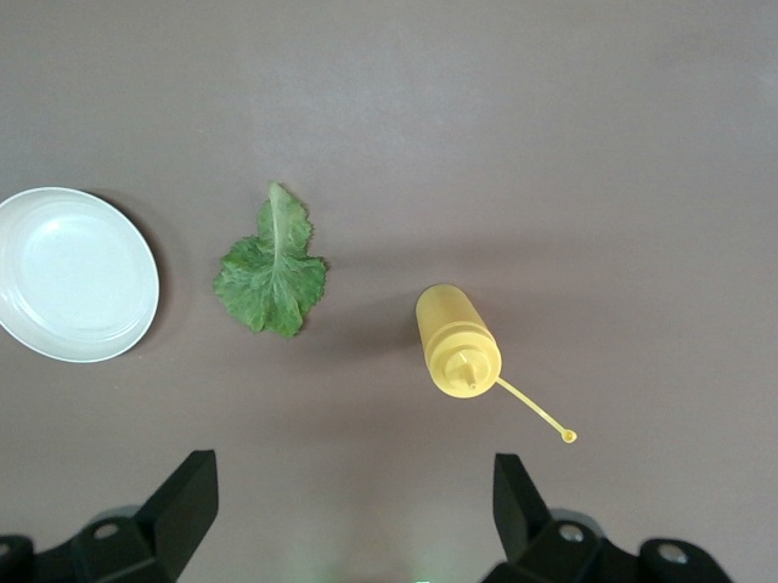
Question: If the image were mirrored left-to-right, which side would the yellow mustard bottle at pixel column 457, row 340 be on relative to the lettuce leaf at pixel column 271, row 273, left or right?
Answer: left

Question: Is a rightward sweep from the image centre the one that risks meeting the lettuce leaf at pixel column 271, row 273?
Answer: no

